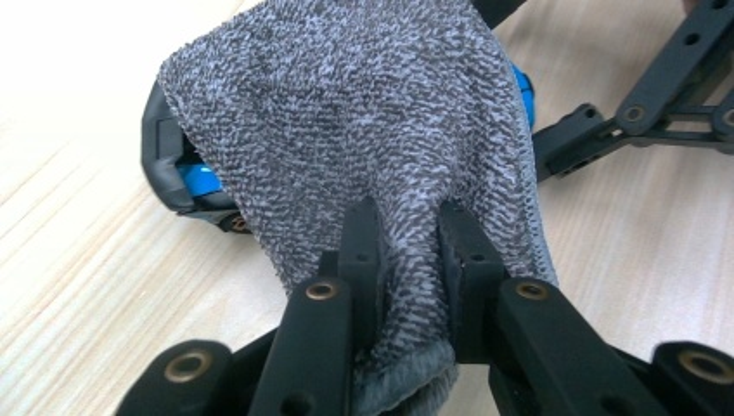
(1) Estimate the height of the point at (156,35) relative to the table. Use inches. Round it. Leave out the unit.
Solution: 0
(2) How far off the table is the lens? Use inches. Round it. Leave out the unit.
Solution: 6
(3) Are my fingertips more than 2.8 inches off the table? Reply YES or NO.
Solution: NO
